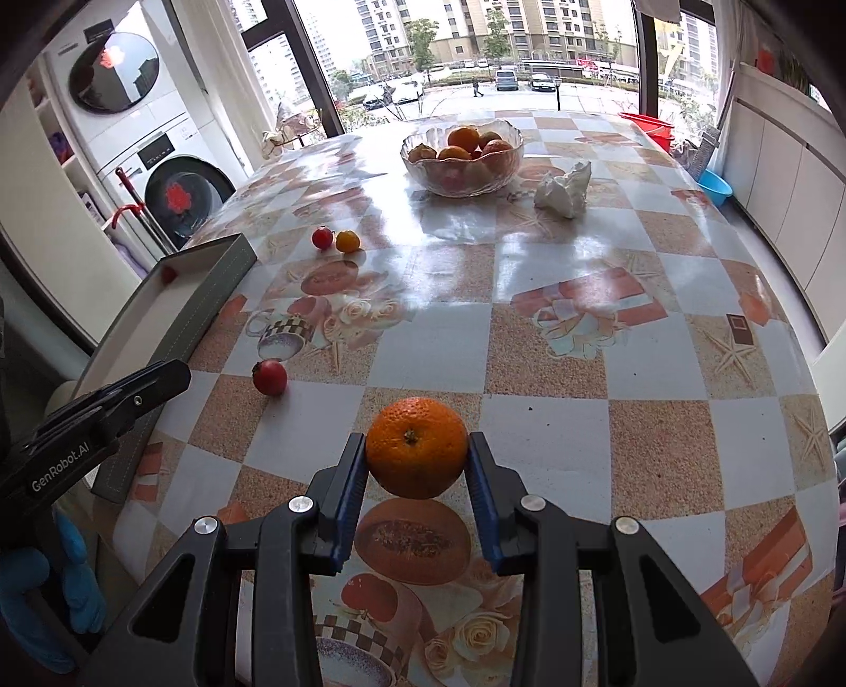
Operator: pos of the white tissue relative to cam, x right, y down, z forward, in centimetres
Robot: (11.3, -12.8, 20.6)
